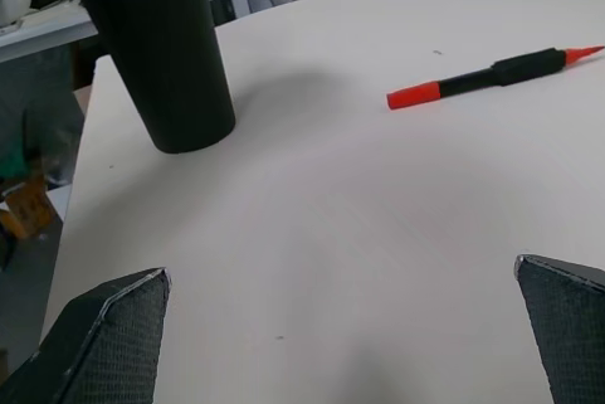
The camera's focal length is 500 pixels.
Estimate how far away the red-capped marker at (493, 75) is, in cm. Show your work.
Real span: about 13.7 cm
Opposite edges: (386, 102), (604, 48)
Apparent span = sqrt((604 - 386)^2 + (102 - 48)^2) = 225 px
Depth = focal length * real span / apparent span = 500 * 13.7 / 225 = 30.4 cm
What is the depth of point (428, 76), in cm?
34.7
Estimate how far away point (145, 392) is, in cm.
8.4
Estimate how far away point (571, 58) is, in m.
0.302
